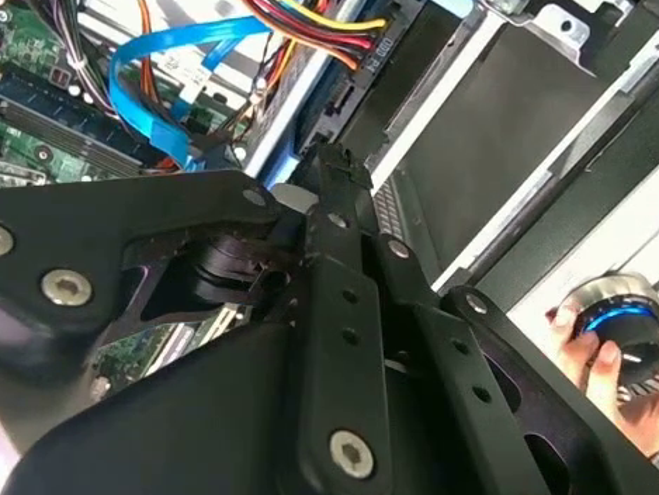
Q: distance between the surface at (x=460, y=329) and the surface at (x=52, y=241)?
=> It comes to 68 millimetres.
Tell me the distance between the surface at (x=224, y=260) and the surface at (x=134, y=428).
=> Best guess: 49 millimetres.
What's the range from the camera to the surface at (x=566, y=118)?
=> 200 millimetres from the camera.
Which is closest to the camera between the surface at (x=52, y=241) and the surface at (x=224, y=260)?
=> The surface at (x=52, y=241) is nearer the lens.
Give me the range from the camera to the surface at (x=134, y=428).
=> 61 millimetres or so.
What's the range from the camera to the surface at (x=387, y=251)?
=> Estimated at 126 millimetres.
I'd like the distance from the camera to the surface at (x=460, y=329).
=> Roughly 101 millimetres.
